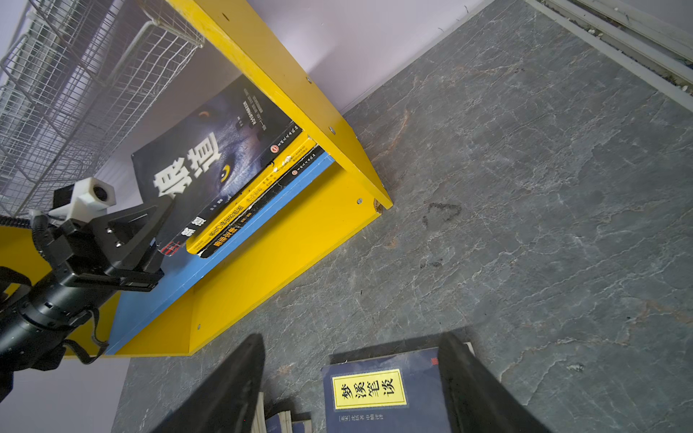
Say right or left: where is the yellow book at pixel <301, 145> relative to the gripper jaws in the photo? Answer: left
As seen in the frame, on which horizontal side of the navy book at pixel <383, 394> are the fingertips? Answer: left
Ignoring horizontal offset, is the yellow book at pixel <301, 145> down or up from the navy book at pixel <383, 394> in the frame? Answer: up
